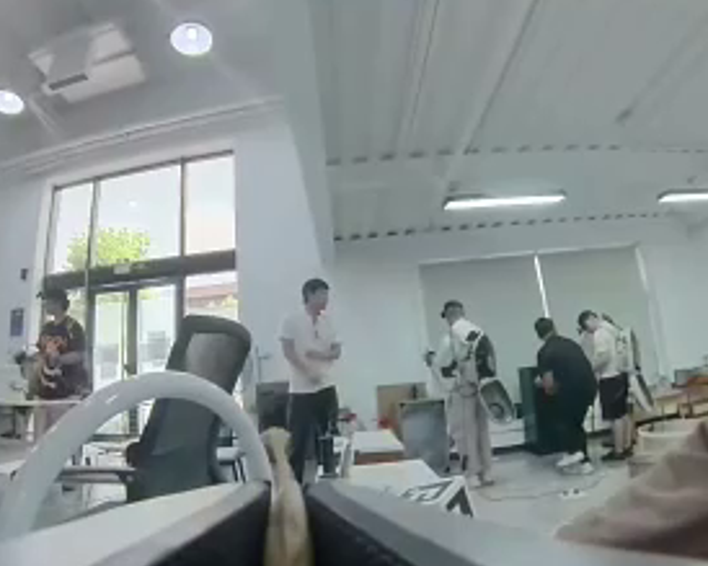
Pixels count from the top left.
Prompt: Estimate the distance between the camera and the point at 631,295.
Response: 5.41 m.

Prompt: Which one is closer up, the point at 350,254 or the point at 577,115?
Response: The point at 577,115.

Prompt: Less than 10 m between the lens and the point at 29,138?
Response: Yes.

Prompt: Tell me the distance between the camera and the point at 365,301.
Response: 5.15 m.

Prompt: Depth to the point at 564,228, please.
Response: 5.48 m.

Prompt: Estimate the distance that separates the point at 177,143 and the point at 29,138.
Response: 2.86 m.

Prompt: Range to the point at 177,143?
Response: 5.66 m.

